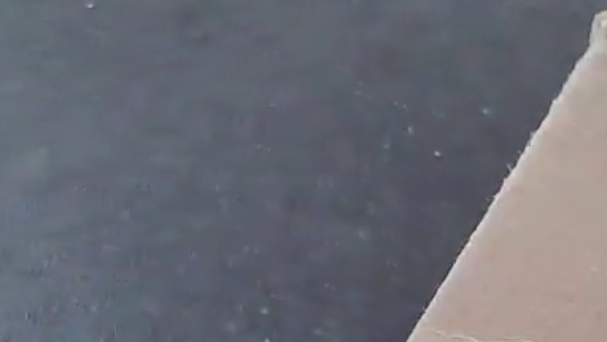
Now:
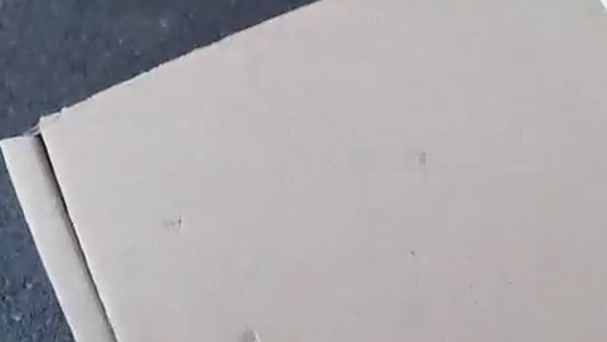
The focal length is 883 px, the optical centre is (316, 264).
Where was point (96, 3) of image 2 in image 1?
[304, 210]
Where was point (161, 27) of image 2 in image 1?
[359, 241]
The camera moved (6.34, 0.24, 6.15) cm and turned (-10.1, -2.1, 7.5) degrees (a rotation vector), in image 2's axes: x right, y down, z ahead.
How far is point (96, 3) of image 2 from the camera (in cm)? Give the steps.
Same point in image 1: (304, 210)
Lens distortion: too large to triangulate
Estimated depth ≈ 23.1 cm
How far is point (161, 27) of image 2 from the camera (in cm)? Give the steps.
Same point in image 1: (359, 241)
Lens distortion: too large to triangulate
Estimated depth ≈ 22.9 cm
